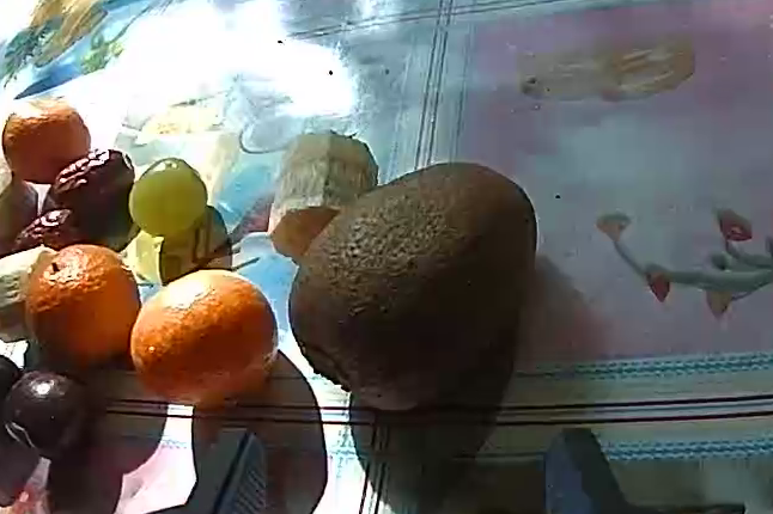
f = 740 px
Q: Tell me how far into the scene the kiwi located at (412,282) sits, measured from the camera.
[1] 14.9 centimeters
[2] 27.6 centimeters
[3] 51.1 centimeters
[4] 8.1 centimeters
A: [1] 14.9 centimeters
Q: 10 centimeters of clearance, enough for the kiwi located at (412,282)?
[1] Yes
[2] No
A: [1] Yes
